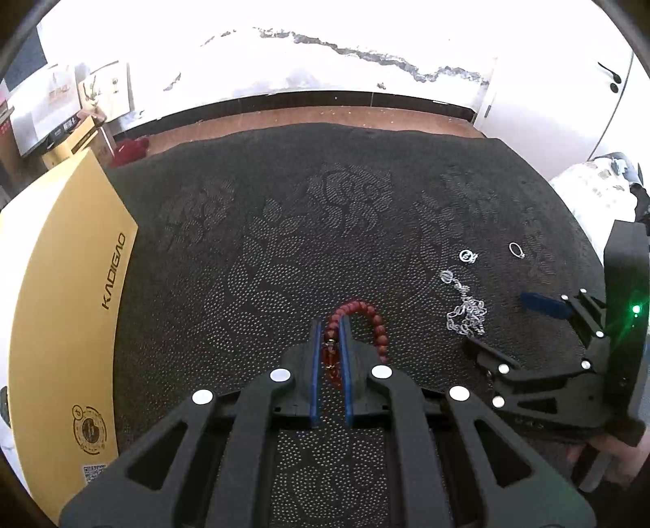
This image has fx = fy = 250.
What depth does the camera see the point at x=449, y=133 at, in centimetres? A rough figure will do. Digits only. 124
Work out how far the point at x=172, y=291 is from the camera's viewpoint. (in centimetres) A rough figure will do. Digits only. 17
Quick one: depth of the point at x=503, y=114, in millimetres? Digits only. 1074
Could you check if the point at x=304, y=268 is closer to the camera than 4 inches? No
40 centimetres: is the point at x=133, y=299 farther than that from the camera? No
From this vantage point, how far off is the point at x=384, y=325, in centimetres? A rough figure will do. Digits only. 17
